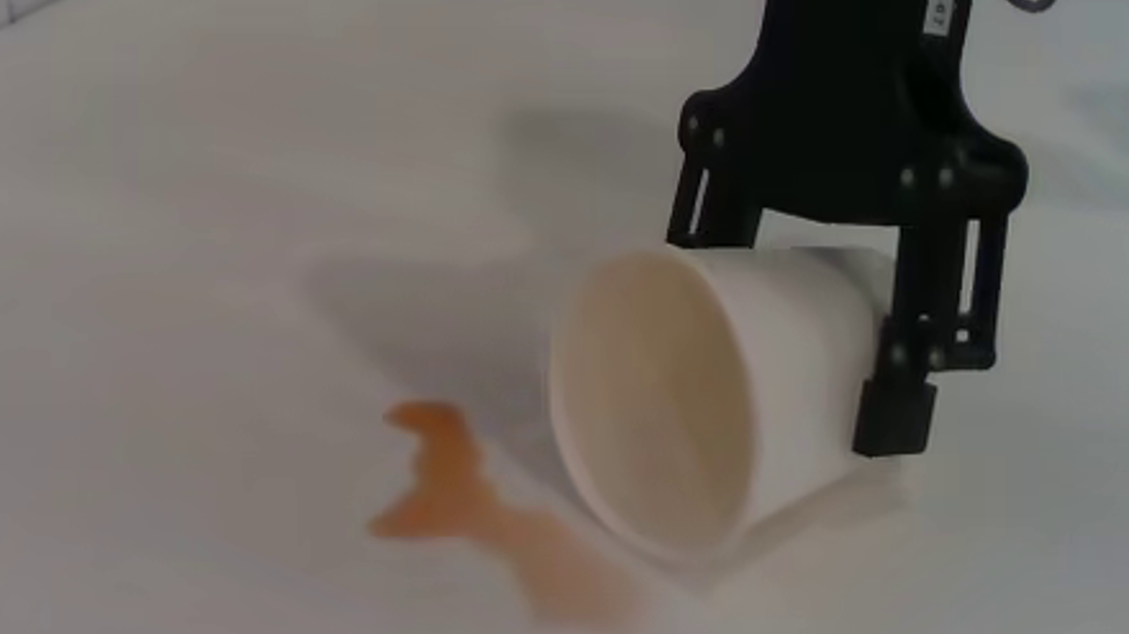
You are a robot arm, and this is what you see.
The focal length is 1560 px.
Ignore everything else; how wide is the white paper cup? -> ~7.5cm.
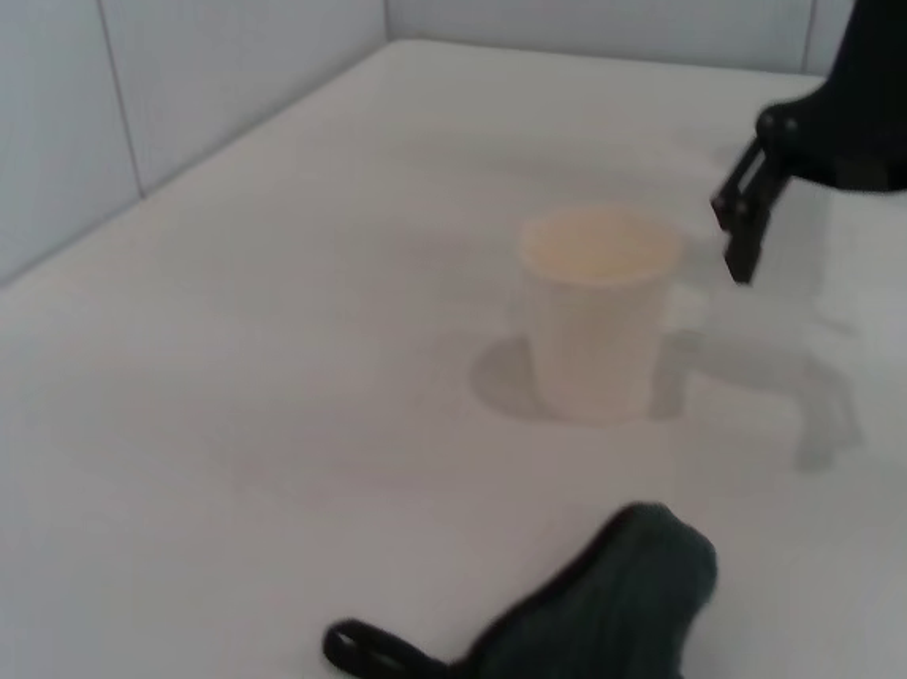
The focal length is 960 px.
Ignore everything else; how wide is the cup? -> ~6.0cm.
